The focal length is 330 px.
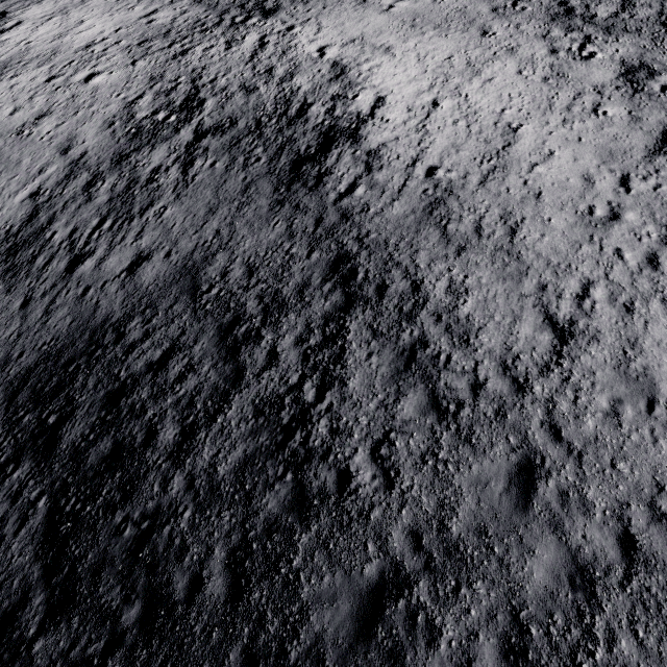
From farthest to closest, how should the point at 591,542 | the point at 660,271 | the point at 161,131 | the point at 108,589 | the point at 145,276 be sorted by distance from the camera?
1. the point at 161,131
2. the point at 145,276
3. the point at 660,271
4. the point at 108,589
5. the point at 591,542

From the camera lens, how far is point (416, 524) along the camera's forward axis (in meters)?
7.45

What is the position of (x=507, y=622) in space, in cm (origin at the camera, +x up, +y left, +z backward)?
(-554, -332, -639)

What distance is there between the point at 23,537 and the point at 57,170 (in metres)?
17.1

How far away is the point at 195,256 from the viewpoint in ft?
42.3

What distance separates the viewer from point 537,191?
12.4 metres

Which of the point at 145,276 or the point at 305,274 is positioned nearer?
the point at 305,274

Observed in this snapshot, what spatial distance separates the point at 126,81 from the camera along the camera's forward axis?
69.3ft

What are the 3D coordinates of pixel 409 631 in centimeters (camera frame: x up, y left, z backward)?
(-585, -149, -656)

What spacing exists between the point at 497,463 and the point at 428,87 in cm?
1861

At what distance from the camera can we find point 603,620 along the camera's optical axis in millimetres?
6203

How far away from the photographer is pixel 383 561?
7211 mm

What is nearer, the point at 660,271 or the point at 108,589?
the point at 108,589

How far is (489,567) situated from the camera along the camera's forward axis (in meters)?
6.86

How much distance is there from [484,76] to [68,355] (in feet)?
76.2

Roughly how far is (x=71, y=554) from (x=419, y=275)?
12473mm

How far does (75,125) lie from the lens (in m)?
19.1

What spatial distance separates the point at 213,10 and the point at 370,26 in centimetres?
1414

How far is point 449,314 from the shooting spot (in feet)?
32.8

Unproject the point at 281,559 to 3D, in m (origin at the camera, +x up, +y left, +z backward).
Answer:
(-5.14, 1.18, -7.60)

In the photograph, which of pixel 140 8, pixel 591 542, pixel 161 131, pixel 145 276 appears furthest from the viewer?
pixel 140 8

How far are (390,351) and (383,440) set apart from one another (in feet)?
8.29

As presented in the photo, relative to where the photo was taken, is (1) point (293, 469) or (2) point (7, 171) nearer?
(1) point (293, 469)
